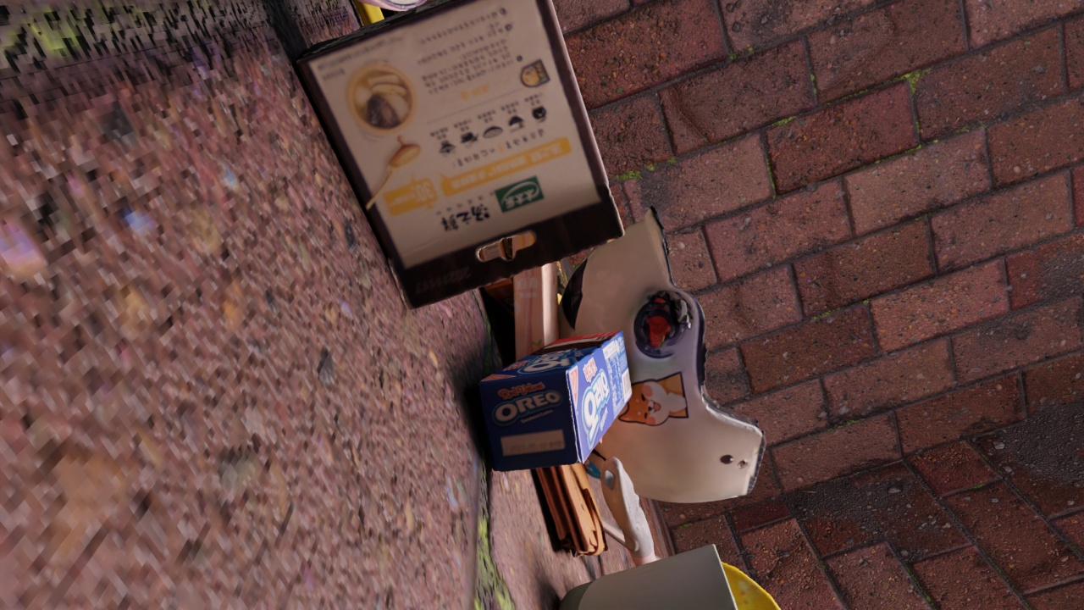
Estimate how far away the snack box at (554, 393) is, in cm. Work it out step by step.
Endpoints: (483, 415), (631, 392)
Actual span ≈ 10.2 cm
Span in pixels = √((631 − 483)² + (415 − 392)²) = 150 px
Focal length ≈ 780 px
Distance from the camera = focal length × actual span / span in pixels = 780 × 10.2 / 150 = 53.0 cm
